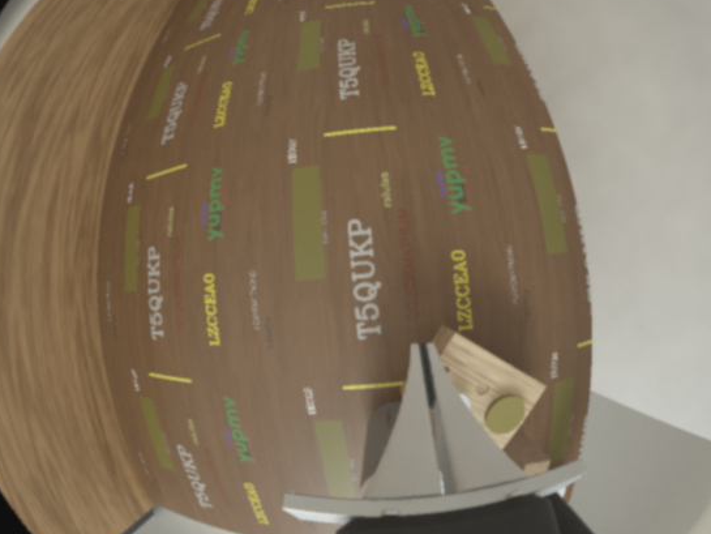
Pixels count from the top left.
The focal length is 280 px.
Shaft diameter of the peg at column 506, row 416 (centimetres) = 4
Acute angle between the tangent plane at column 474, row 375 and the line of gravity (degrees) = 89
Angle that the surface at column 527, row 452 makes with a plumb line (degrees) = 0
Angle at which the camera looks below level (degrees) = 83
